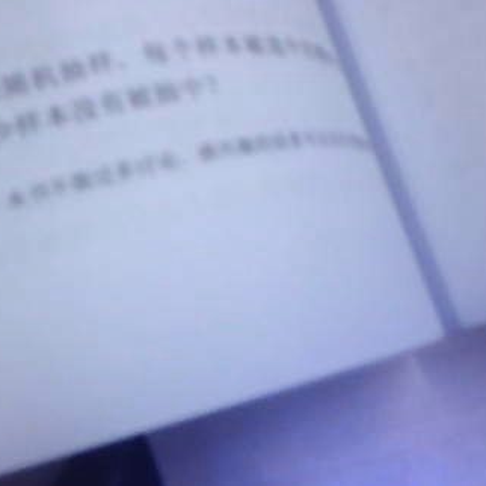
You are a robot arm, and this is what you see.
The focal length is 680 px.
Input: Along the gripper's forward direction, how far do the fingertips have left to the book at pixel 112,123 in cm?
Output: The along-axis distance from the fingertips to the book at pixel 112,123 works out to 1.4 centimetres.
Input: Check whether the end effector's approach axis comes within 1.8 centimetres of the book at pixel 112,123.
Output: no
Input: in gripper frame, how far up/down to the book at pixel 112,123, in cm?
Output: The TCP, moving up or down in gripper coordinates to center on the book at pixel 112,123, needs to go 4.3 centimetres up.
